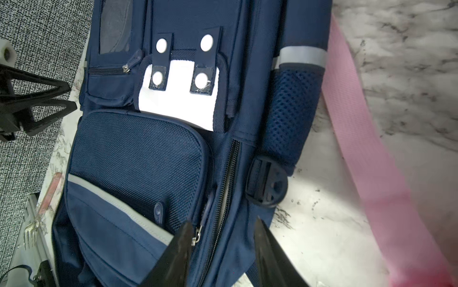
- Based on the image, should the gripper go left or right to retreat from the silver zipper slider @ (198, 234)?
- Right.
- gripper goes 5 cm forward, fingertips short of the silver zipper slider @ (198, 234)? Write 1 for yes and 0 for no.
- 0
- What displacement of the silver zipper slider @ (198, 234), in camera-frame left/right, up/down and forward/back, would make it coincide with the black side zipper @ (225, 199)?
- 2.2 cm right, 2.9 cm up, 0.6 cm back.
